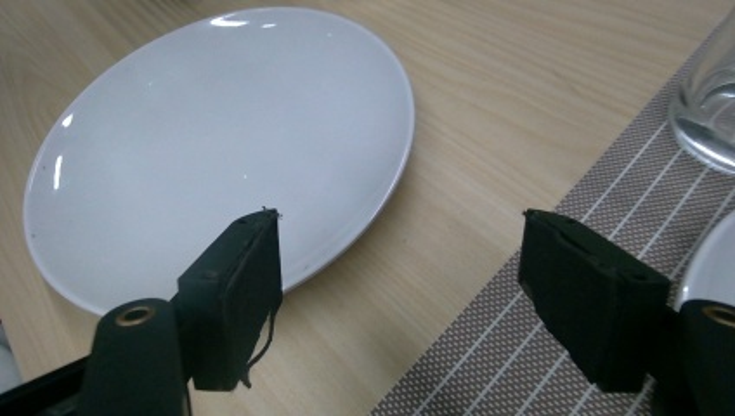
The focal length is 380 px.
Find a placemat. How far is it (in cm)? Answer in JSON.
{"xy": [496, 368], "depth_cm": 14.2}
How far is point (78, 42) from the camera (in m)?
0.297
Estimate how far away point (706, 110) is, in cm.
18.7
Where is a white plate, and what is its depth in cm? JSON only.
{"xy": [248, 117], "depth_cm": 22.1}
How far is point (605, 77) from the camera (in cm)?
20.8
